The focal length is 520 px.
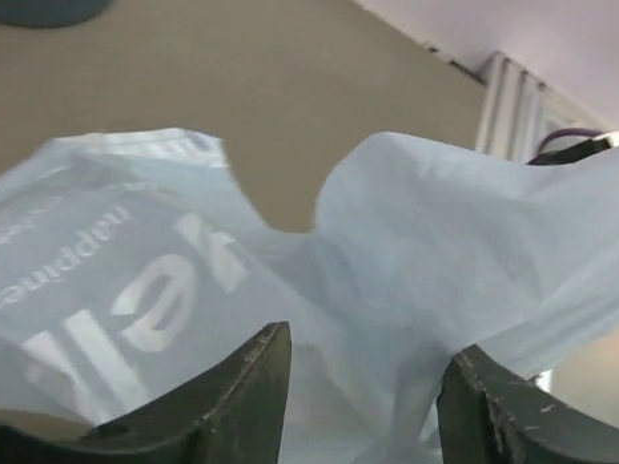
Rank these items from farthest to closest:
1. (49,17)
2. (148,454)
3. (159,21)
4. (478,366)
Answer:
(159,21), (49,17), (478,366), (148,454)

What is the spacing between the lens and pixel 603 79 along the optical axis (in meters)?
0.650

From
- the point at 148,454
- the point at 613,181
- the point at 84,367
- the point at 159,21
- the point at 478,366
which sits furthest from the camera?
the point at 159,21

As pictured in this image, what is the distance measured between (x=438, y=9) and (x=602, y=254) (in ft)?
1.986

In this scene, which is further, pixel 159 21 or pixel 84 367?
pixel 159 21

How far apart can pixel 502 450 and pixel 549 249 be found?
0.227 feet

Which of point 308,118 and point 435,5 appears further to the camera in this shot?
point 435,5

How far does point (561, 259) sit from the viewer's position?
12.4 centimetres

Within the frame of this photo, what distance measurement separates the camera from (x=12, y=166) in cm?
37.3

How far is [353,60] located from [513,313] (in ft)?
1.564

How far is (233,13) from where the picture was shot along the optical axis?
0.522 m

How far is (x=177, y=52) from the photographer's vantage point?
474 millimetres

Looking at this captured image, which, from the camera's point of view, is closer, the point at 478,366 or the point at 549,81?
the point at 478,366

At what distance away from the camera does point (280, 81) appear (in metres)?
0.504

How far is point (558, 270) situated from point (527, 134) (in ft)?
1.793

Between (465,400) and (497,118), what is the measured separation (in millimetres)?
572

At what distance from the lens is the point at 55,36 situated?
43.5cm

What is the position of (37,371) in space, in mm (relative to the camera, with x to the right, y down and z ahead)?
(-159, 82, 312)

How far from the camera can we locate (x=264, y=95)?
0.489 m

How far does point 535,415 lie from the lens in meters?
0.076

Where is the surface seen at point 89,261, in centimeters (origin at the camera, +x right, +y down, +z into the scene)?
(-14.2, 2.0, 34.8)

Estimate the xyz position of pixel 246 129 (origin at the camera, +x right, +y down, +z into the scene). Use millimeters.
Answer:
(-53, -88, 463)

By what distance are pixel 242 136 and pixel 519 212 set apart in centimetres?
35.6
